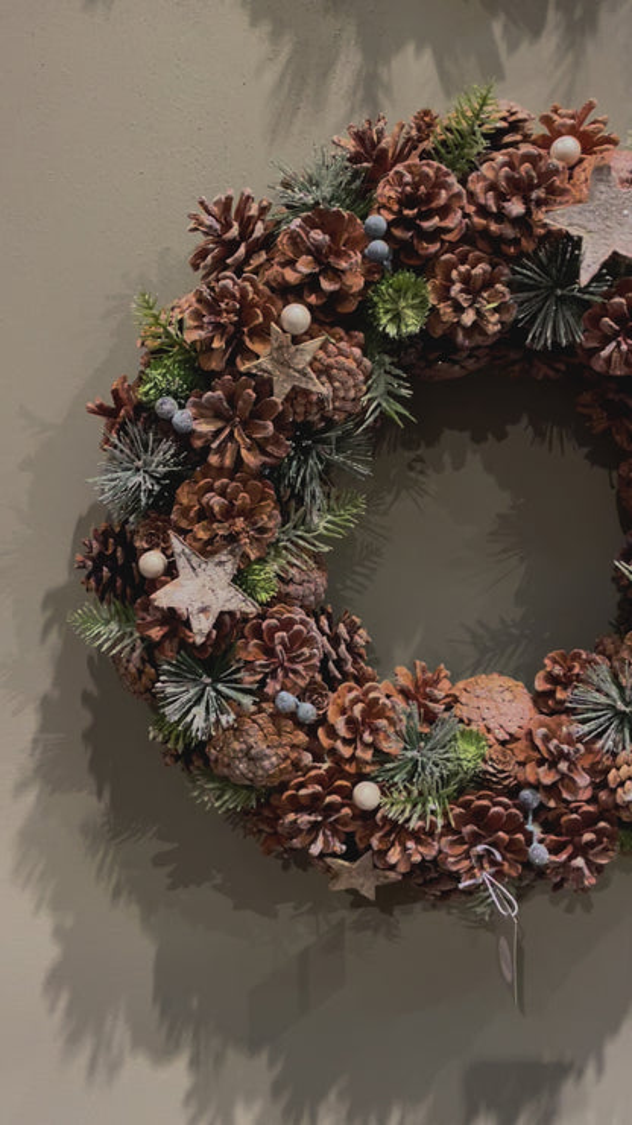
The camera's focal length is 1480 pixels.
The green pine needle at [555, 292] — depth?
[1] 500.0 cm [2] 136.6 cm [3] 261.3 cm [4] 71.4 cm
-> 4
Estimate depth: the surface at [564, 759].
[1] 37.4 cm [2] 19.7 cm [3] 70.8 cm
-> 3
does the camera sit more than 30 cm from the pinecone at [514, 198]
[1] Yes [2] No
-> 1
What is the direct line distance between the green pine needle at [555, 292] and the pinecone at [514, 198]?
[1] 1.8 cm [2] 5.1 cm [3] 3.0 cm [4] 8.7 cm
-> 2
